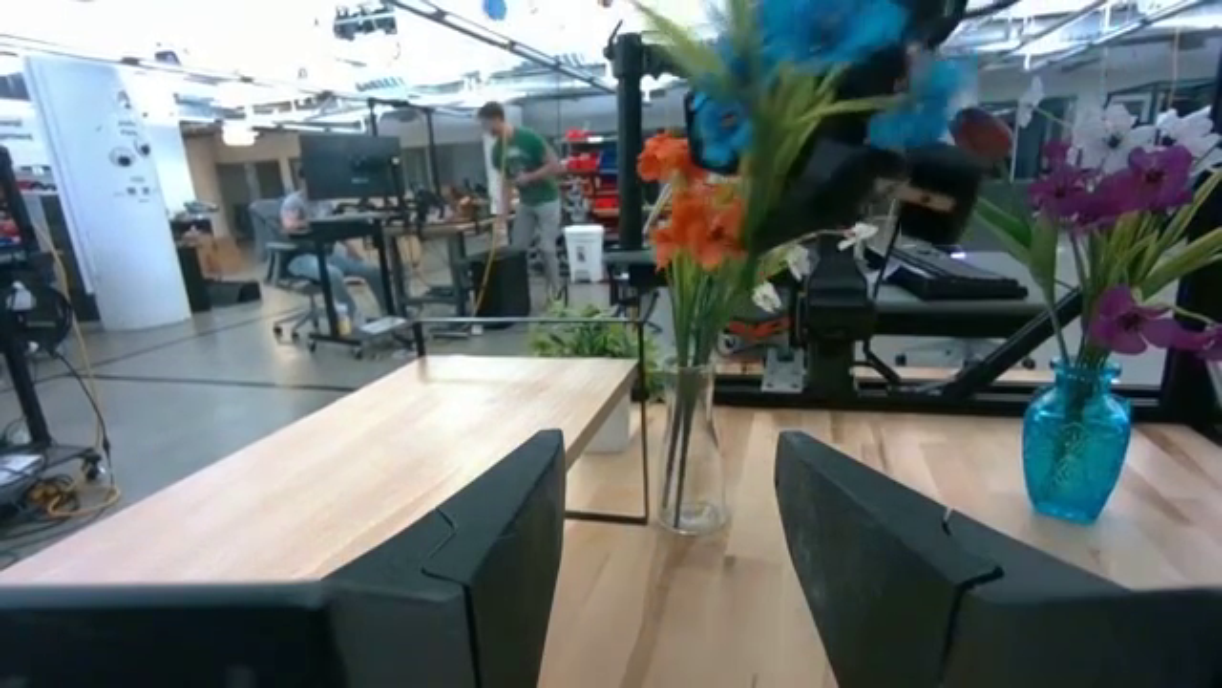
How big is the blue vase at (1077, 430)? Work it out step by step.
Actual size ≈ 13.2 cm
Edge pixels: (1077, 365), (1077, 522)
Apparent size = 522 − 365 = 157 px
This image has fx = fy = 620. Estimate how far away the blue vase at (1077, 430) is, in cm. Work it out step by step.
Depth = focal length × actual size / apparent size = 620 × 13.2 / 157 = 52.1 cm
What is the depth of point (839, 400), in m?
0.76
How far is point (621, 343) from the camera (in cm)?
62.3
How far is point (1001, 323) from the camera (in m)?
1.12
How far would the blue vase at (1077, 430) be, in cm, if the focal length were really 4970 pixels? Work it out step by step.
Depth = focal length × actual size / apparent size = 4970 × 13.2 / 157 = 417.9 cm
